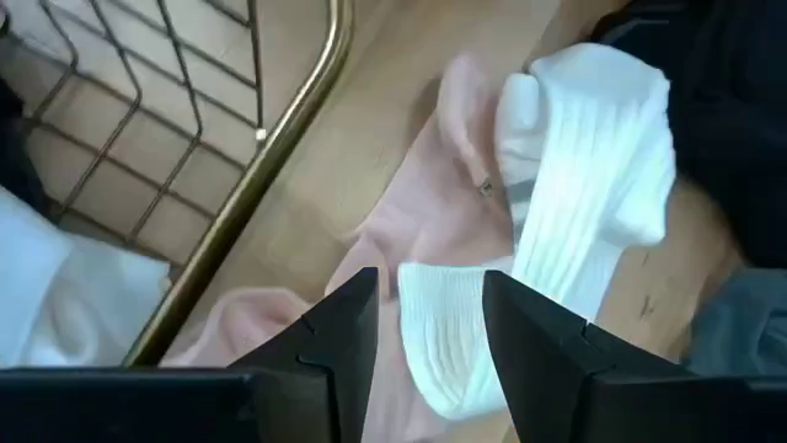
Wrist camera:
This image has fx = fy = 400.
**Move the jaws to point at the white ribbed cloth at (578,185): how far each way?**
Right 2.4 inches, up 0.7 inches.

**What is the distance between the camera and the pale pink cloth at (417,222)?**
7.7 inches.

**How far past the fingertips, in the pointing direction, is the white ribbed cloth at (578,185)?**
2.2 inches.

